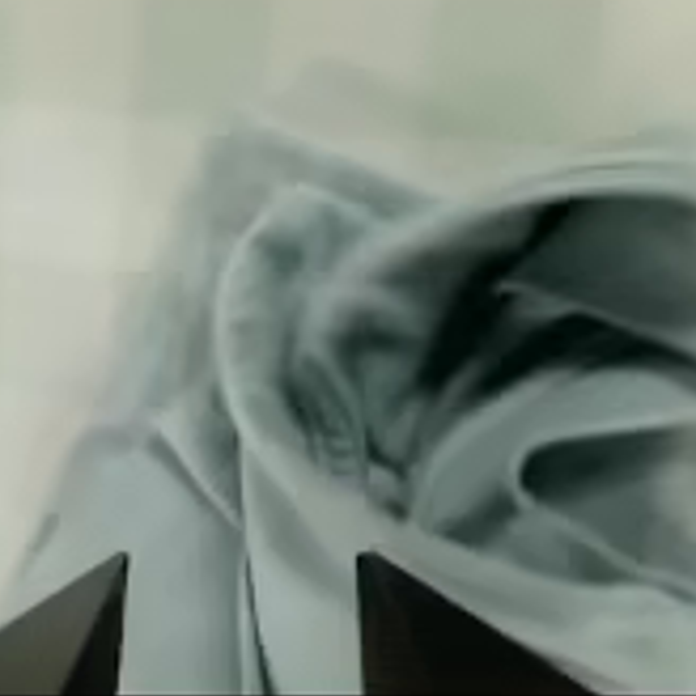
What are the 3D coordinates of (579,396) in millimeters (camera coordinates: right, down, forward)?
(49, 11, 215)

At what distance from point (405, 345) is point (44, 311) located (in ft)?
0.334

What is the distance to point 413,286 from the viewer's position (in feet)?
0.734

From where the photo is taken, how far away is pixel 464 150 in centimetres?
22.2

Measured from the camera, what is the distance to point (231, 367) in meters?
0.238

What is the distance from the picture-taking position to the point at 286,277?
0.233 m

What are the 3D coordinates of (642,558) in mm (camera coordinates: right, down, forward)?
(62, 45, 215)

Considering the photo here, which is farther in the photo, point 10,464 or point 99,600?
point 10,464

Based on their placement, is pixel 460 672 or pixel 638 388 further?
pixel 638 388

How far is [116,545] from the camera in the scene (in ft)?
0.840

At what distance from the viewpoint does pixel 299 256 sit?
0.759 ft

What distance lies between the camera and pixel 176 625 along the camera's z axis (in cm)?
25.0

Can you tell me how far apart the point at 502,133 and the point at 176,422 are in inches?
4.13

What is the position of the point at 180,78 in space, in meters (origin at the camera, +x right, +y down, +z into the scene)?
(-0.042, -0.067, 0.242)

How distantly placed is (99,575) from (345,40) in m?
0.133

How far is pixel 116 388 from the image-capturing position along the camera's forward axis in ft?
0.834

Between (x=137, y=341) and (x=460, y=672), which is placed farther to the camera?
(x=137, y=341)

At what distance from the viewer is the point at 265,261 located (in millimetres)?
233

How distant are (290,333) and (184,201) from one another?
0.146ft

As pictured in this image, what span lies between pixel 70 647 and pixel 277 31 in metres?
0.153

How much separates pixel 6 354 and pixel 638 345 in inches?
6.48
